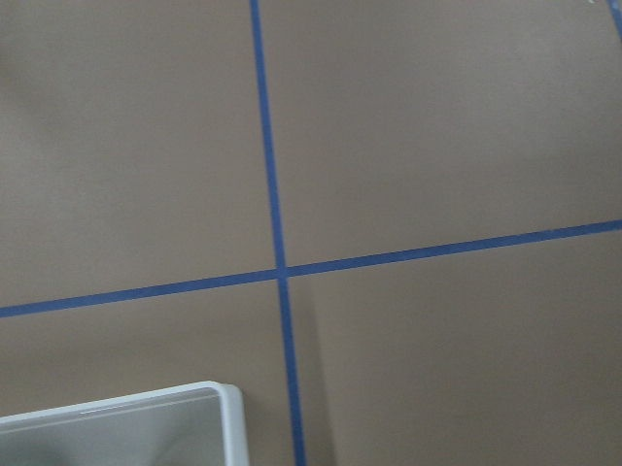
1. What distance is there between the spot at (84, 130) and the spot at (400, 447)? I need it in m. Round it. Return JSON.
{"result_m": 0.45}
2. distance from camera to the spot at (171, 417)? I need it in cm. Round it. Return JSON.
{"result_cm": 41}
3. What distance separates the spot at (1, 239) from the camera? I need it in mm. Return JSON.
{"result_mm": 456}
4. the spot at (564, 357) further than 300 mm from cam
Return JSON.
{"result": true}
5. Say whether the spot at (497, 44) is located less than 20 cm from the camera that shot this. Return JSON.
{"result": false}
